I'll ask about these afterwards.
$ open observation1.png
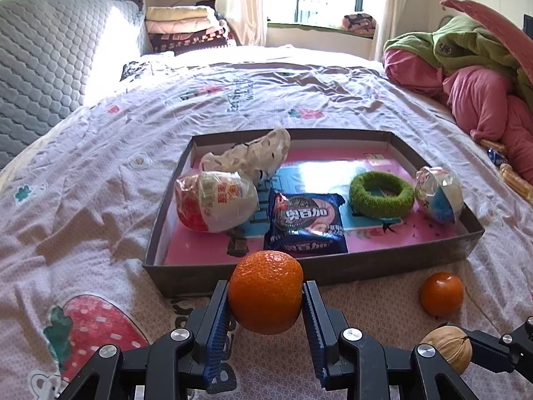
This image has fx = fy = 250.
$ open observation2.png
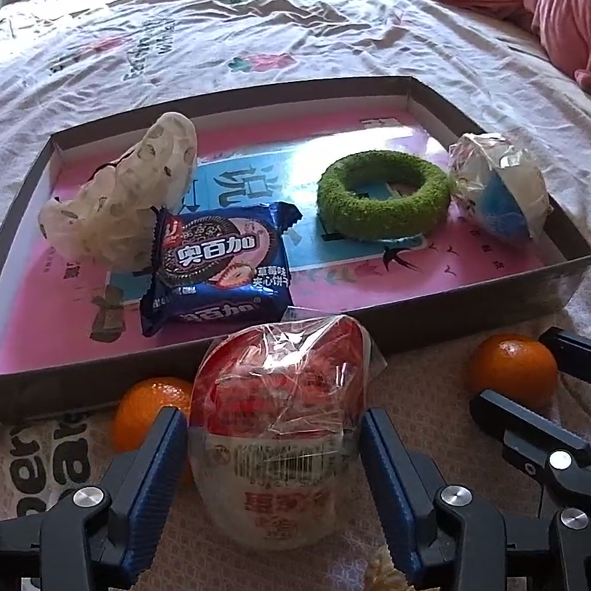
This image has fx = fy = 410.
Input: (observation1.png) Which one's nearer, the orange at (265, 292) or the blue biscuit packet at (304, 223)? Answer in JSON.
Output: {"estimate": "orange"}
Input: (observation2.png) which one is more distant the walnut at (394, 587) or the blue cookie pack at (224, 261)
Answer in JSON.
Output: {"estimate": "blue cookie pack"}
